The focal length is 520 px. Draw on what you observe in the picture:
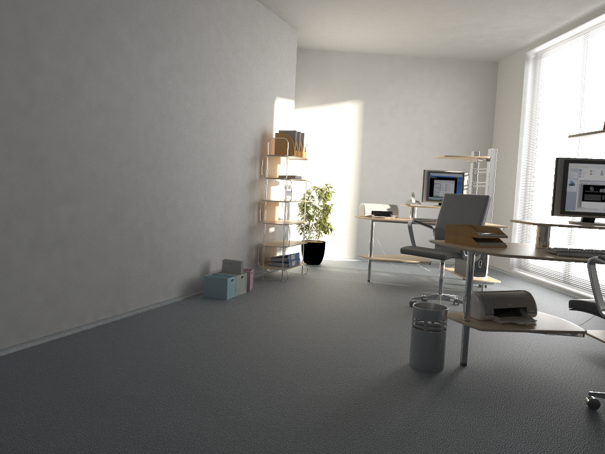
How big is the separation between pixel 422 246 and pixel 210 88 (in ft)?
13.9

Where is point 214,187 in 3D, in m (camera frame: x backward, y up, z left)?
(-5.04, 0.38, 0.85)

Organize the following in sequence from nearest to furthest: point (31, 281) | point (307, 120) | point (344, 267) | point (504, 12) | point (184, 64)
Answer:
point (31, 281) → point (184, 64) → point (504, 12) → point (344, 267) → point (307, 120)

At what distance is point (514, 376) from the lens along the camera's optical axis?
10.0ft

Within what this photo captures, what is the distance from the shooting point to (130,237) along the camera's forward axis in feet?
13.1

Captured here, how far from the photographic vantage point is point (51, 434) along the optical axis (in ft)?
6.96

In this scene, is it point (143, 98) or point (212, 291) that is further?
point (212, 291)

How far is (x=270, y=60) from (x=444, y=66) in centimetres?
293

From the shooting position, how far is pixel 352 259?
7.68m

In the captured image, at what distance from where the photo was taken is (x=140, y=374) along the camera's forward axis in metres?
2.82

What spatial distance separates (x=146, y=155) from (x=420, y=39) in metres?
4.19

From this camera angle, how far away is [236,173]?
541 cm

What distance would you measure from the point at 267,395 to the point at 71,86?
231 cm

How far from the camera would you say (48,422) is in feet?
7.30

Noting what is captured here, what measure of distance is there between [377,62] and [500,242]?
16.1ft

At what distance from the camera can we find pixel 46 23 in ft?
10.4

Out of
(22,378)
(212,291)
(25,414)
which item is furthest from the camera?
(212,291)

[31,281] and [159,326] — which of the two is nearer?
[31,281]

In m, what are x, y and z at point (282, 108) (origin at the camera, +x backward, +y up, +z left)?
(-6.34, 1.43, 0.25)

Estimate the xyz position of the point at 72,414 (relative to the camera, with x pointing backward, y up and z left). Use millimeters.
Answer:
(-2308, -826, 1011)

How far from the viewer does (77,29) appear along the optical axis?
3.38 metres

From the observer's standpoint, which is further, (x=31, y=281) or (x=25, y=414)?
(x=31, y=281)

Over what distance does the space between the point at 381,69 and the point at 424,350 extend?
5.38 metres
